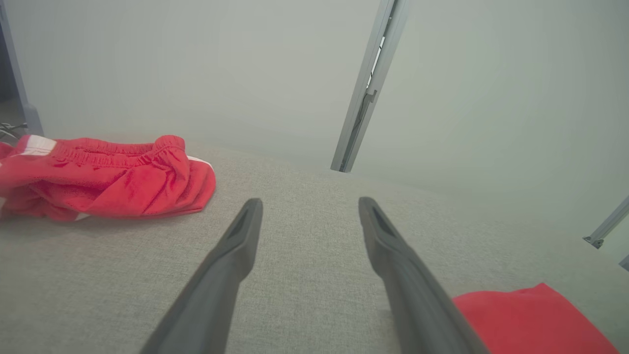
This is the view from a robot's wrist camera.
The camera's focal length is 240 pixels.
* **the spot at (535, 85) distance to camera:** 65.7cm
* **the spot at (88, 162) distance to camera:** 23.8cm
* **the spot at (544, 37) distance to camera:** 60.4cm
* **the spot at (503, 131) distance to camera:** 71.5cm
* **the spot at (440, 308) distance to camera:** 5.8cm
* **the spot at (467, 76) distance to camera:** 65.6cm
